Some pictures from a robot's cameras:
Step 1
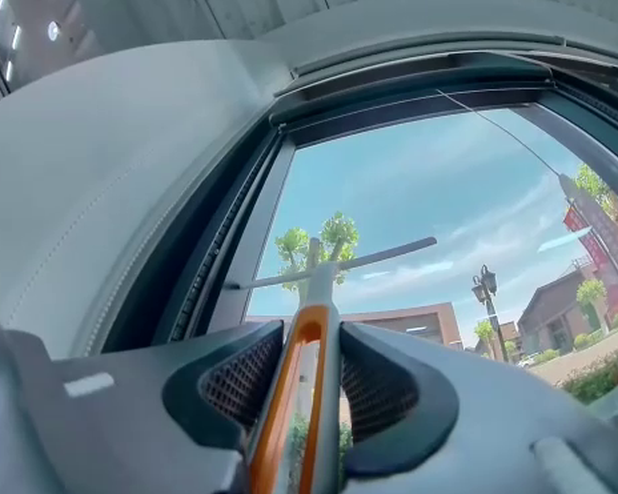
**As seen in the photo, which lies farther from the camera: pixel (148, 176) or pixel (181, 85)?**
Pixel (181, 85).

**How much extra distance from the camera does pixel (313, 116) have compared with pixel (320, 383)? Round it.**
14 inches.

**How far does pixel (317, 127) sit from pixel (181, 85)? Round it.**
13 inches.

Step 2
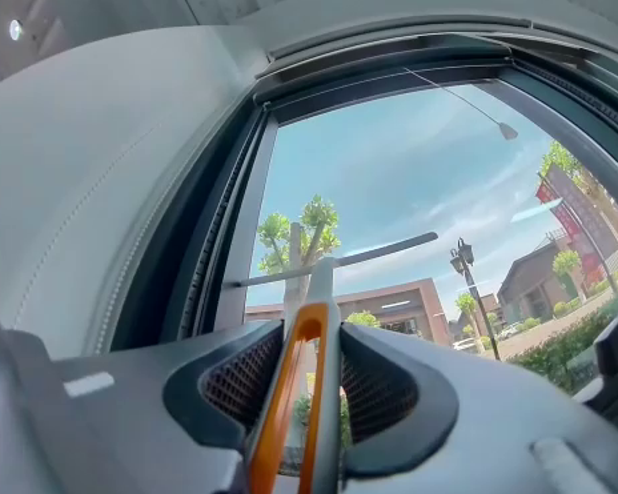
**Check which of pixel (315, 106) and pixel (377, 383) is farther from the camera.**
Pixel (315, 106).

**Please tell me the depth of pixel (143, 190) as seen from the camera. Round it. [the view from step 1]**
8 inches.

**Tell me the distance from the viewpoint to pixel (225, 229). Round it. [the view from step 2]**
10 inches.

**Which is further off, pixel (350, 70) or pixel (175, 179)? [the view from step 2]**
Pixel (350, 70).

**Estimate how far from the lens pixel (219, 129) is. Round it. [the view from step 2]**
14 inches.

